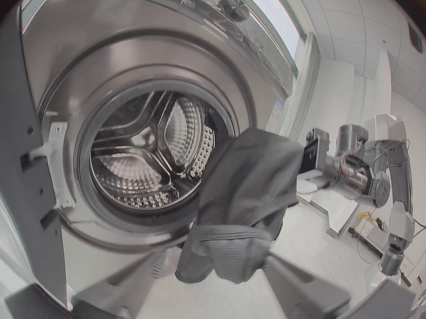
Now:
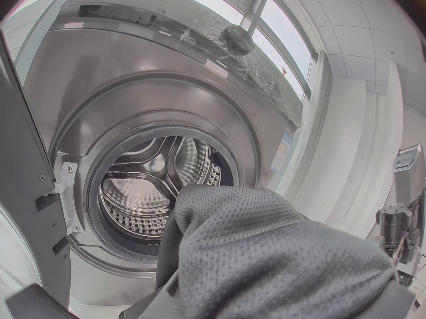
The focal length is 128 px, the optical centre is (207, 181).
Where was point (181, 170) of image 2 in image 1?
[170, 143]
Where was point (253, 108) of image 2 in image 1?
[248, 70]
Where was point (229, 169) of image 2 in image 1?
[226, 129]
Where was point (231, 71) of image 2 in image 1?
[228, 34]
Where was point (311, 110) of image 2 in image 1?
[298, 89]
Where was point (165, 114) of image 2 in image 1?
[163, 69]
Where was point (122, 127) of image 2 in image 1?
[119, 80]
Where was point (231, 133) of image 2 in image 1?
[227, 93]
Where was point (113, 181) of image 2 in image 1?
[100, 159]
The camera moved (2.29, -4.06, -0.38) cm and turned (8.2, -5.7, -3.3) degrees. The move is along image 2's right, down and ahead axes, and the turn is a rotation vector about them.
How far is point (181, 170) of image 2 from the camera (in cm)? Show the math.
Same point in image 1: (170, 143)
Lens distortion: small
Corrected for the turn = (170, 143) rotated by (-8.2, 5.7, 3.3) degrees = (186, 161)
Disparity in y = 161 - 170 = -9 px, too small to triangulate
Estimated depth ≈ 54.2 cm
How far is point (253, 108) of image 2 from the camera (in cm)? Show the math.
Same point in image 1: (248, 70)
Lens distortion: too large to triangulate
Estimated depth ≈ 21.8 cm
